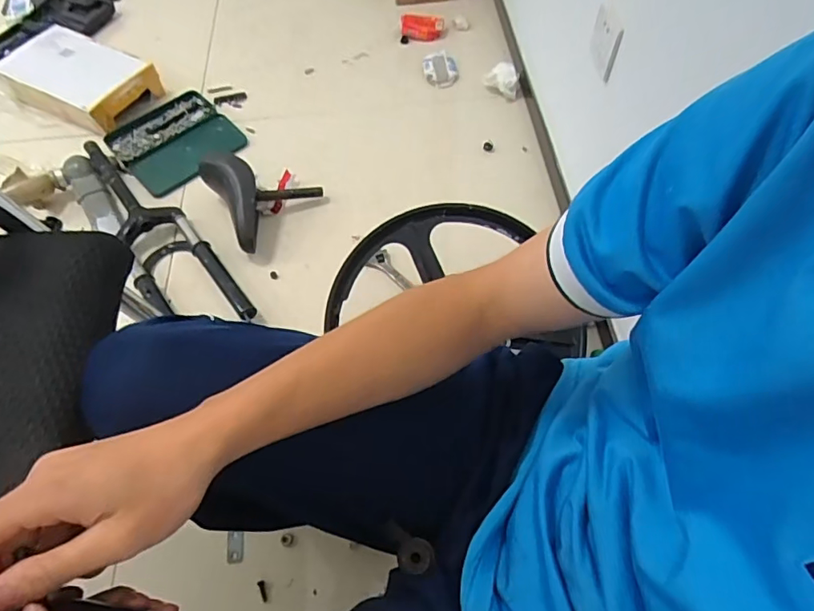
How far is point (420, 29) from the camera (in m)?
1.34
